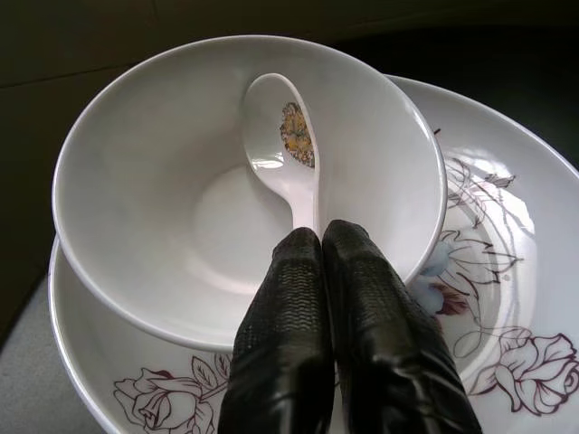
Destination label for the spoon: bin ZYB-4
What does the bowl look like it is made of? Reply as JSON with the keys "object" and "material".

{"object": "bowl", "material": "glossy ceramic or melamine-like plastic"}

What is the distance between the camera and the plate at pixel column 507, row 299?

approximately 136 mm

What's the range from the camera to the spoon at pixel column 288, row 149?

approximately 152 mm

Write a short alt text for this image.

A black gripper at the handle of a white spoon in a bowl set on a floral plate.

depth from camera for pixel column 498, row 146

approximately 171 mm

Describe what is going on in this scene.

A black two-fingered gripper reaches in from the bottom of the view toward the handle of a white spoon resting in a white bowl. The bowl sits on a white plate decorated with dark red outlined flowers. The background behind them is dark.

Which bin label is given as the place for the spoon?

Bin ZYB-4

